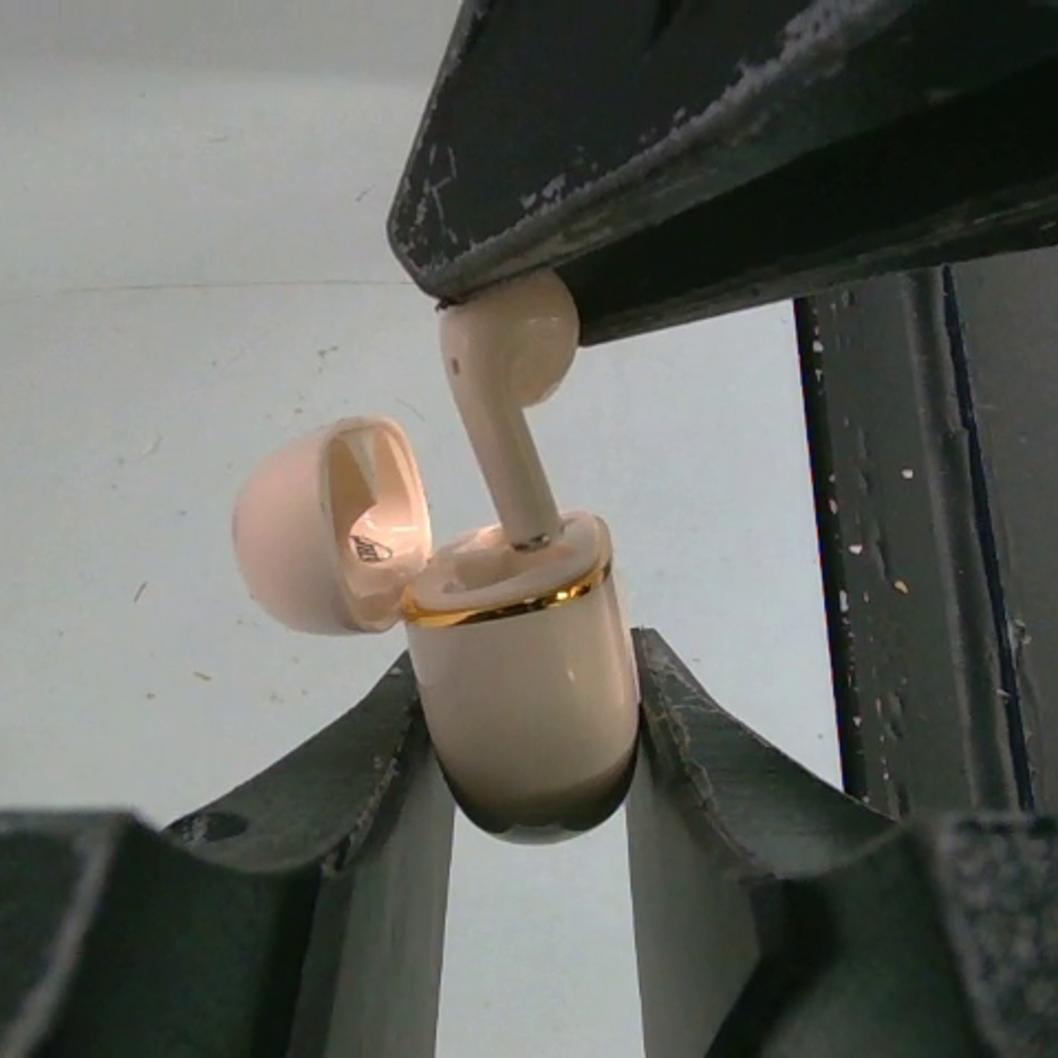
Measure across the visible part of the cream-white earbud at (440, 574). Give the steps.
True size ≈ 3.5 cm
Opposite edges: (262, 604), (610, 546)
Size in the image = sqrt((610 - 262)^2 + (604 - 546)^2) = 353 px
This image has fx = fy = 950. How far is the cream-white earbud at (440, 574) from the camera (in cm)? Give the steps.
Depth = focal length * true size / size in the image = 950 * 3.5 / 353 = 9.4 cm
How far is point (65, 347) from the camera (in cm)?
34.9
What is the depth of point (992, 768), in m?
0.330
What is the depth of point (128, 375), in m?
0.348
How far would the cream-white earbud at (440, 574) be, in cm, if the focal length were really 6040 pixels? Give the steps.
Depth = focal length * true size / size in the image = 6040 * 3.5 / 353 = 59.9 cm
